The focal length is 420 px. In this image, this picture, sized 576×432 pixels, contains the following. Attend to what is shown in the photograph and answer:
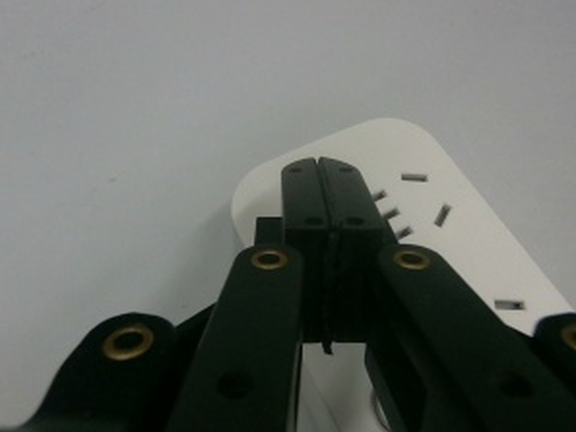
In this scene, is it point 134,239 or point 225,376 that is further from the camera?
point 134,239

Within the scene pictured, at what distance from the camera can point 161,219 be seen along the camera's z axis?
5.91 inches

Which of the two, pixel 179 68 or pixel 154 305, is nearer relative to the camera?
pixel 154 305

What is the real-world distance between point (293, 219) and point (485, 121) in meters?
0.130

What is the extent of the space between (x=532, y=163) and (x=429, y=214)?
7.7 centimetres

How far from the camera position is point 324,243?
8.0 cm

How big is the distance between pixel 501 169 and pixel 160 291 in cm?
13.5

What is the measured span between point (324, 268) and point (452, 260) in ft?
0.157

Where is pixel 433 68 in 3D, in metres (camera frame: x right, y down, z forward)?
(0.066, -0.067, 0.189)

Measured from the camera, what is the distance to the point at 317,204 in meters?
0.086

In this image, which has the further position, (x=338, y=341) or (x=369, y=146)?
(x=369, y=146)

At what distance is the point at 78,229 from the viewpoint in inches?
5.81

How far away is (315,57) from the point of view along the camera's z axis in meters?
0.191

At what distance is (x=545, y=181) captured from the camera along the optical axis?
0.531ft

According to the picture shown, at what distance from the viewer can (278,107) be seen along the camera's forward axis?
17.7 centimetres

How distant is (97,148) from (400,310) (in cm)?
14.1

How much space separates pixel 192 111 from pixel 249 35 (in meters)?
0.052

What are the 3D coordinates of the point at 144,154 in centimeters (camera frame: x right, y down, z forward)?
(-5.6, -2.4, 16.3)

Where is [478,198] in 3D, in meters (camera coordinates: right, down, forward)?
(0.055, -0.005, 0.121)

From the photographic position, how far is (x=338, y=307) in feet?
0.275

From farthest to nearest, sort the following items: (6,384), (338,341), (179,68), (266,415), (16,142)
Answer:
(179,68), (16,142), (6,384), (338,341), (266,415)

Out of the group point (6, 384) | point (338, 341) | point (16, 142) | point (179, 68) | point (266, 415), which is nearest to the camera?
point (266, 415)

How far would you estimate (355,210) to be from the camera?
0.084m
